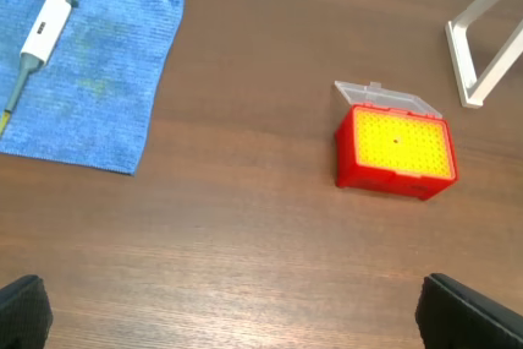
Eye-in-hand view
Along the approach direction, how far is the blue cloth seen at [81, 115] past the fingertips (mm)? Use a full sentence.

Along the tool axis, the blue cloth seen at [81, 115] sits beyond the tool tip by 372 millimetres.

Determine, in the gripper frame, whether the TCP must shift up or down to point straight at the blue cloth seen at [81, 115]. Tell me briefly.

It's down.

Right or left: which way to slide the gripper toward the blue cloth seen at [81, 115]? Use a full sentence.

To bring the tool in line with the blue cloth seen at [81, 115], nudge it left.

